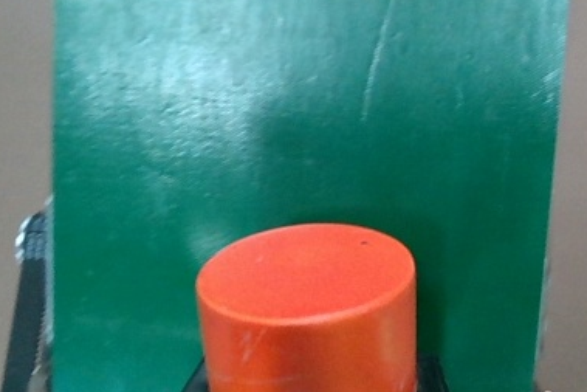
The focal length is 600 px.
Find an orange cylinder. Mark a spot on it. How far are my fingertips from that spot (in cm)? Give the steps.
Where the fingertips would meet: pixel (321, 385), depth ≈ 16.4 cm
Orange cylinder: pixel (308, 306), depth ≈ 11.2 cm
Ahead = object depth - fingertip depth = 11.2 - 16.4 = -5.2 cm
Right of the fingertips ≈ 0.1 cm
Down from the fingertips ≈ -3.5 cm
Straight-line distance = sqrt(ahead^2 + right^2 + down^2) = sqrt((-5.2)^2 + 0.1^2 + (-3.5)^2) = 6.3 cm
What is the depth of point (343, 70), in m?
0.171
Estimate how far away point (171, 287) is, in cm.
18.0
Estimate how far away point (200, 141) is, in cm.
17.3
